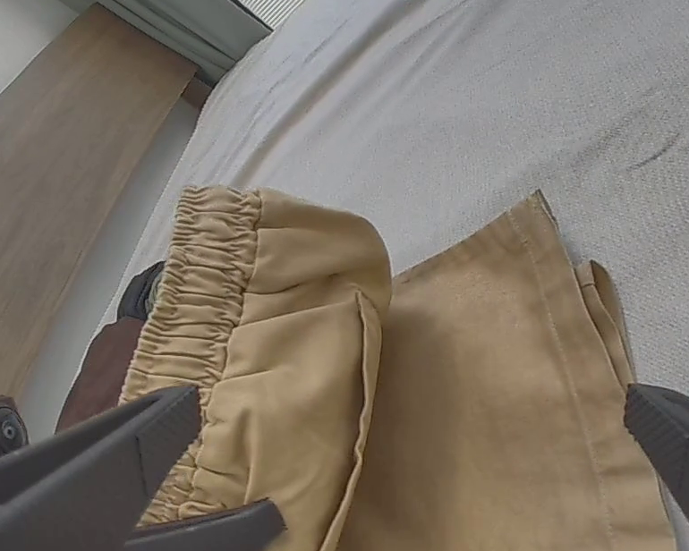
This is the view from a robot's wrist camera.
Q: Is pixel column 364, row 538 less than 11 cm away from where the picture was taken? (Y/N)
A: N
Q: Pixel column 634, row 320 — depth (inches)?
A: 6.9 in
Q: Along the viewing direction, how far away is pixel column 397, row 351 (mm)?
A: 279 mm
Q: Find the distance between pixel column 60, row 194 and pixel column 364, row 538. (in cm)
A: 108.4 cm
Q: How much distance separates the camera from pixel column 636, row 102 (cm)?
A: 20.5 cm
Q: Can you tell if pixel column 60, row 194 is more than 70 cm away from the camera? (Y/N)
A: Y
